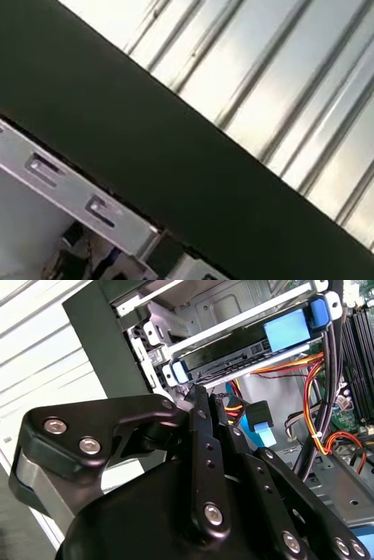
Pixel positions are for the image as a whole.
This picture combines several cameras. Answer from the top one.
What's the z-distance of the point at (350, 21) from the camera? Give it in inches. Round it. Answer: 16 inches
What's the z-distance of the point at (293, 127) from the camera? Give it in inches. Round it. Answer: 15 inches
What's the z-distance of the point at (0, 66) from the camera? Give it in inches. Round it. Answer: 6 inches
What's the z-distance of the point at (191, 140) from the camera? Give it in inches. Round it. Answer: 7 inches
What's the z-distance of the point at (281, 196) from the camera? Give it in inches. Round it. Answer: 7 inches
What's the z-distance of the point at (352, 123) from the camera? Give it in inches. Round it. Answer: 16 inches
